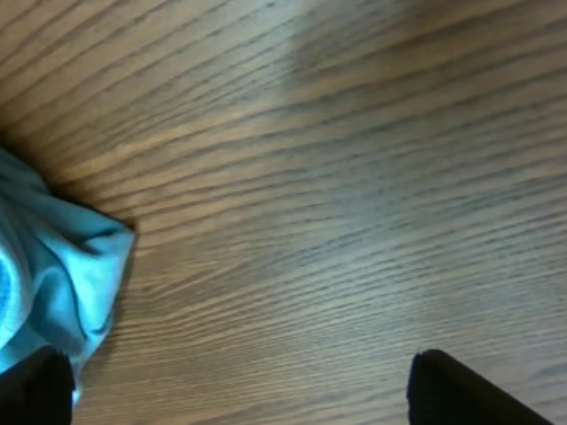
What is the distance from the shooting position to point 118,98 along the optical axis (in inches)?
8.34

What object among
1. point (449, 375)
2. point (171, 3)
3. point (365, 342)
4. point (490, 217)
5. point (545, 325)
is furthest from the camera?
point (365, 342)

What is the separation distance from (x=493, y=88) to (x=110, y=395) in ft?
0.883

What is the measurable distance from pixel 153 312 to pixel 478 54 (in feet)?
0.643

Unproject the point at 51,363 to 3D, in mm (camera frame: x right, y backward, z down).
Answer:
(-40, -84, 26)

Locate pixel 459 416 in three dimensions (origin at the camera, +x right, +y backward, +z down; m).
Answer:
(0.026, -0.078, 0.030)

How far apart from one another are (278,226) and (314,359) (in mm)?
79

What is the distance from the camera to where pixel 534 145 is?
0.196m

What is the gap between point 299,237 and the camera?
23.2 cm

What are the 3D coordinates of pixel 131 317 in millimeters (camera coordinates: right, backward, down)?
(-83, -274, 57)

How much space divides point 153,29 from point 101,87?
3.6cm

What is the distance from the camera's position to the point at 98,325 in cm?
25.4

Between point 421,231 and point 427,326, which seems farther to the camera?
point 427,326

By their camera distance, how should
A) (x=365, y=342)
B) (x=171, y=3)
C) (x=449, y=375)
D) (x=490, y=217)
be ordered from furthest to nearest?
(x=365, y=342) → (x=490, y=217) → (x=171, y=3) → (x=449, y=375)

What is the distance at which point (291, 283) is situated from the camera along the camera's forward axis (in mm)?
245

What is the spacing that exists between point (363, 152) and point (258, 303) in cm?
9.4

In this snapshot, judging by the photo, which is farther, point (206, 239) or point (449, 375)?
point (206, 239)

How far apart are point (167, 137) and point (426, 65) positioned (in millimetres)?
109

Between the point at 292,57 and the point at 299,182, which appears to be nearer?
the point at 292,57

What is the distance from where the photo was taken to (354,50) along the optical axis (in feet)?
0.619

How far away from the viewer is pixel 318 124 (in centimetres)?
20.5

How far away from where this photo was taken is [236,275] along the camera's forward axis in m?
0.248

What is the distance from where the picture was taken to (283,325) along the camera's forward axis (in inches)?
10.15
